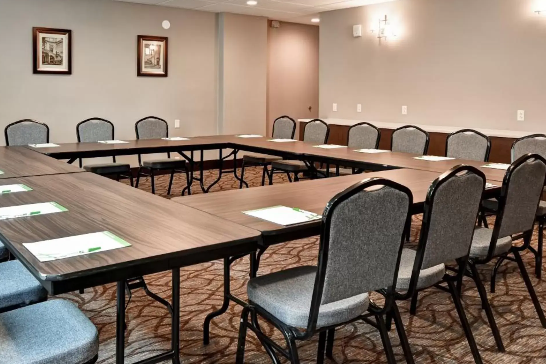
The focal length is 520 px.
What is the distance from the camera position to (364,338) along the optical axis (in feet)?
9.20

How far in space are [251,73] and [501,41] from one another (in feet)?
13.8

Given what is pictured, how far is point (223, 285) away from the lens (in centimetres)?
365

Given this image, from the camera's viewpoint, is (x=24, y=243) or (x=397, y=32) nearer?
(x=24, y=243)

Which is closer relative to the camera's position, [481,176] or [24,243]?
[24,243]

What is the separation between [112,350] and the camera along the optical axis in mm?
2639

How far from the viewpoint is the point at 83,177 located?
11.0 ft

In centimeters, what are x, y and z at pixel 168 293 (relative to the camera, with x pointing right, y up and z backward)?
(-68, -72, -344)

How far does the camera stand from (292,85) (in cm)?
1002

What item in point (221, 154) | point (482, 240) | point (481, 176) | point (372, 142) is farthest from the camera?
point (221, 154)

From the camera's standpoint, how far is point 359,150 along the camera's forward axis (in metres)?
4.91

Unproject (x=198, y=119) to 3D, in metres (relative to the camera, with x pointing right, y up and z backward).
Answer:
(-1.23, 1.04, -8.50)

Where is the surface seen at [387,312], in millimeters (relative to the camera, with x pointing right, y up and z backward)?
(476, -538, -2219)

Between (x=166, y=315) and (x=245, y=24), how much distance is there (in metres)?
6.57

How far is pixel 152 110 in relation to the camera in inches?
313

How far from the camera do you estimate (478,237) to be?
2915mm

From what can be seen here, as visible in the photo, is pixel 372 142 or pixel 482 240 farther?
pixel 372 142

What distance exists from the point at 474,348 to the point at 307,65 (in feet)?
27.5

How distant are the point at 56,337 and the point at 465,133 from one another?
13.3 ft

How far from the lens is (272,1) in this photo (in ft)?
23.7

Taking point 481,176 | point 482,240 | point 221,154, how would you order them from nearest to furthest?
1. point 481,176
2. point 482,240
3. point 221,154

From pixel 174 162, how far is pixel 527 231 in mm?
4070

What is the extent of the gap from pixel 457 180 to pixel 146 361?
144 centimetres
